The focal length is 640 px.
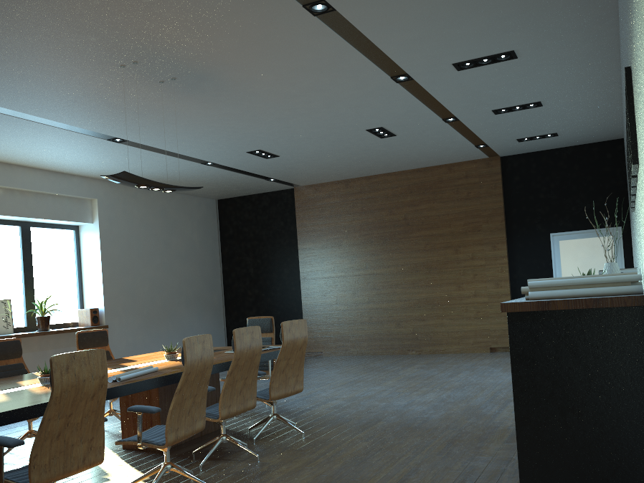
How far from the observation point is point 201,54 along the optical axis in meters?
6.20

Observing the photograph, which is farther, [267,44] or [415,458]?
[267,44]

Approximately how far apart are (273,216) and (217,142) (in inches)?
190

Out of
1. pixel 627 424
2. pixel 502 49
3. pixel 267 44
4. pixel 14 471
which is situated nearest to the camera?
pixel 627 424

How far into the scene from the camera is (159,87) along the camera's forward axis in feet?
23.1

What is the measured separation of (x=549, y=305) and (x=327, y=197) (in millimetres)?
10270

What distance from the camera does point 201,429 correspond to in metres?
4.69

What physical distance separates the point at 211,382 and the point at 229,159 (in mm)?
5119

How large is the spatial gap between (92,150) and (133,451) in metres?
5.27

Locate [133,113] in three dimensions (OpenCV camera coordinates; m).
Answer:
(-2.30, -1.56, 7.91)

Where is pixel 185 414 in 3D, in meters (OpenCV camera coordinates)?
(-0.97, 1.23, 4.46)

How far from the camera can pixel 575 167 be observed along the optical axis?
11579mm

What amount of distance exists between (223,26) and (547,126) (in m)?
6.21

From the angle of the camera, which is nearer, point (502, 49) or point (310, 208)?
point (502, 49)

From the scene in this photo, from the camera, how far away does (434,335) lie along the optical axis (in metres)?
12.5

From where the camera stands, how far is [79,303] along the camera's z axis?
1162cm

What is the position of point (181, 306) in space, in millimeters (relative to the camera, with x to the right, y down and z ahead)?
(-2971, 1378, 13443)

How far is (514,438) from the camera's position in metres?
5.35

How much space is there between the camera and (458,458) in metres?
4.85

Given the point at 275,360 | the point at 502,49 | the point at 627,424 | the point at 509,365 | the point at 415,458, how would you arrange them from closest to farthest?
the point at 627,424 → the point at 415,458 → the point at 502,49 → the point at 275,360 → the point at 509,365

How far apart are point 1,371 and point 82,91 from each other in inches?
120

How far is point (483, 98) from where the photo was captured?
8.27 meters

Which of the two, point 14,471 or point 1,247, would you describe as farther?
point 1,247
